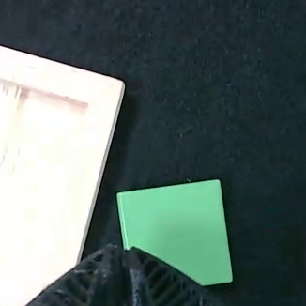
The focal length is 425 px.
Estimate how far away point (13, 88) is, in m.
0.152
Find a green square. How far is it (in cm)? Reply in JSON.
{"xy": [175, 229], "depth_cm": 14.8}
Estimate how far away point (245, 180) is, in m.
0.158
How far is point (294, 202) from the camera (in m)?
0.158
